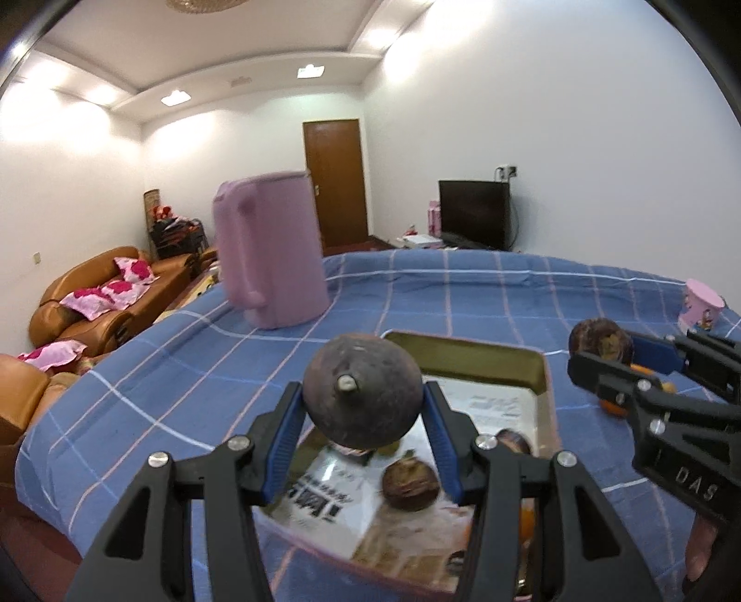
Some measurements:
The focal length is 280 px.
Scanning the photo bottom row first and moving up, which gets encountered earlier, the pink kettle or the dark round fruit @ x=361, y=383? The dark round fruit.
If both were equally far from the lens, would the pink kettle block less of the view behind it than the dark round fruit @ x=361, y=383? No.
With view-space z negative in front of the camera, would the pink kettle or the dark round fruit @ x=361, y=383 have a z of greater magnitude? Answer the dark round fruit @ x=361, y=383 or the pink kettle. The pink kettle.
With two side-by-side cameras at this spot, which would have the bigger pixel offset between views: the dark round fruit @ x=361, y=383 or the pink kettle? The dark round fruit.
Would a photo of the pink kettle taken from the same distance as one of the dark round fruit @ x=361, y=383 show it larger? Yes.
